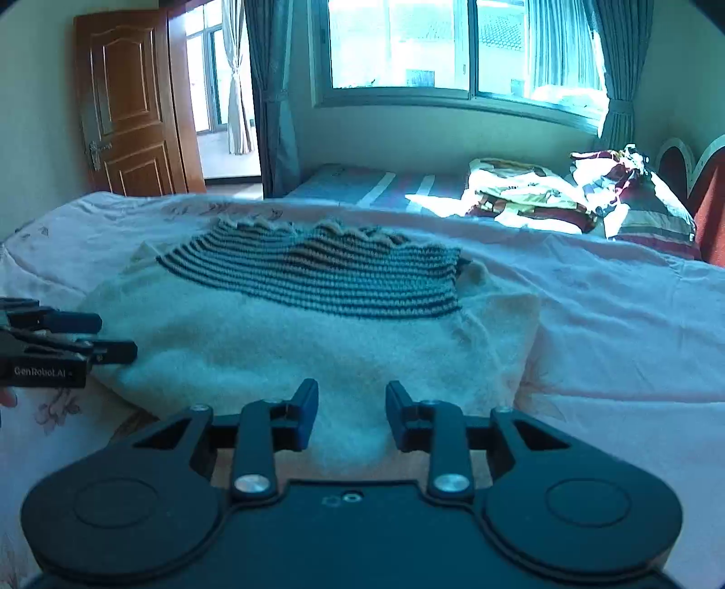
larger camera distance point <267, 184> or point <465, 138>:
point <267, 184>
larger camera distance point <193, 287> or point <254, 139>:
point <254, 139>
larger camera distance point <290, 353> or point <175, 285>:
point <175, 285>
